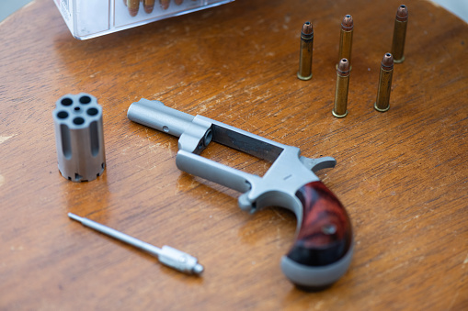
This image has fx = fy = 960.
Longest side of the metal rod — how long? Don't use digits.
Answer:
six centimetres
How long is the revolver barrel from one end to the other? Don't use digits.
Answer:
three centimetres
From where this photo was taken, how far away is the brass cartridge case at [341, 89]? Don't use digits.
Answer:
forty-six centimetres
Find the depth of the revolver. Don't use digits.
Answer:
forty centimetres
